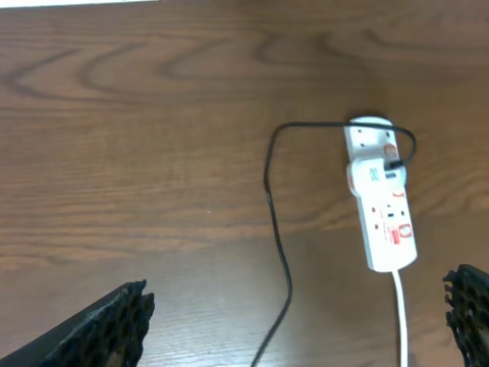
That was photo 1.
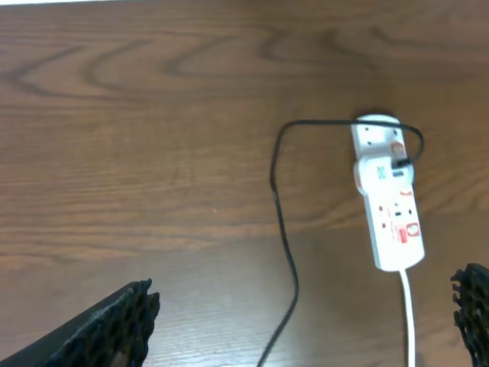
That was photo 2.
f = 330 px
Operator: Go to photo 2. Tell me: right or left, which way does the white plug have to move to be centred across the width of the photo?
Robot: Left
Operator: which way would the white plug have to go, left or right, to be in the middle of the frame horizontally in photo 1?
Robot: Left
